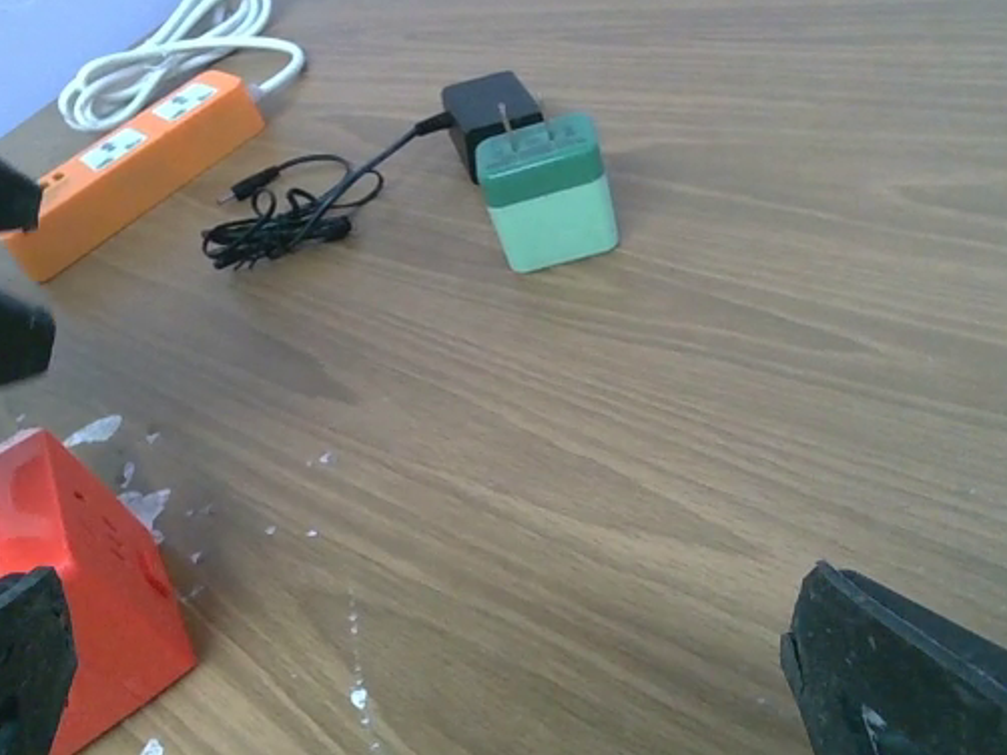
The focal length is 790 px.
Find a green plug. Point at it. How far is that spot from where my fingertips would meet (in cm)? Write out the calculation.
Where the fingertips would meet: at (432, 618), depth ≈ 9.6 cm
Green plug: at (542, 179), depth ≈ 25.9 cm
Ahead = object depth − fingertip depth = 25.9 − 9.6 = 16.3 cm
Right of the fingertips ≈ 3.7 cm
Down from the fingertips ≈ -8.8 cm
Straight-line distance = √(ahead² + right² + down²) = √(16.3² + 3.7² + (-8.8)²) = 18.9 cm
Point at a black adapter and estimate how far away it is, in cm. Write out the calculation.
Location: (486, 105)
Opposite edges: (454, 137), (532, 99)
Span in pixels = √((532 − 454)² + (137 − 99)²) = 87 px
Actual span ≈ 3.7 cm
Distance from the camera = focal length × actual span ÷ span in pixels = 790 × 3.7 ÷ 87 = 33.6 cm
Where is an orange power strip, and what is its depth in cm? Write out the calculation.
Location: (141, 163)
Opposite edges: (12, 253), (247, 88)
Span in pixels = √((247 − 12)² + (253 − 88)²) = 287 px
Actual span ≈ 15.6 cm
Distance from the camera = focal length × actual span ÷ span in pixels = 790 × 15.6 ÷ 287 = 42.9 cm
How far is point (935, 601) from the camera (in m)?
0.166
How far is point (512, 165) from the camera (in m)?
0.258
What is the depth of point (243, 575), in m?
0.235
